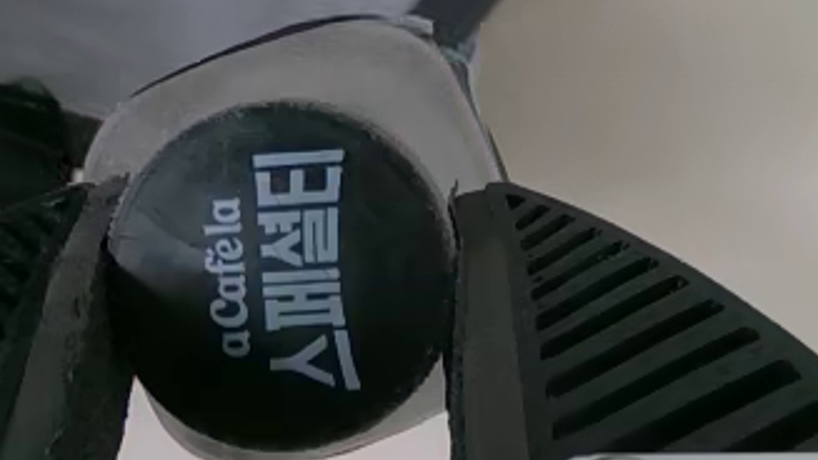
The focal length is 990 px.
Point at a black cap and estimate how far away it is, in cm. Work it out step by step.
Location: (278, 241)
Edges: (282, 103), (282, 451)
Apparent span = 451 − 103 = 348 px
True span ≈ 3.8 cm
Distance from the camera = focal length × true span / apparent span = 990 × 3.8 / 348 = 10.8 cm
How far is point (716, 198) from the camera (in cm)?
42.3
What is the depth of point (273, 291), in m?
0.10
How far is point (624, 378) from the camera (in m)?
0.08
